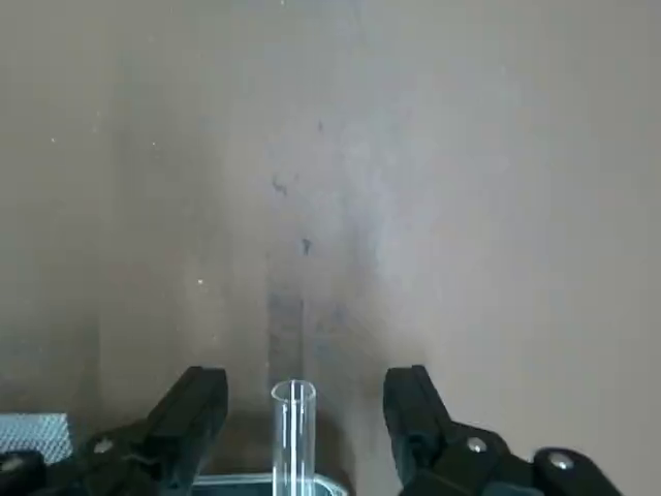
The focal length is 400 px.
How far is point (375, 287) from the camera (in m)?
0.207
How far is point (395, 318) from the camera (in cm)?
20.7
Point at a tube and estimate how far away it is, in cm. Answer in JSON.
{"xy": [294, 397], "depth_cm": 20.2}
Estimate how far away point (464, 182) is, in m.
0.211
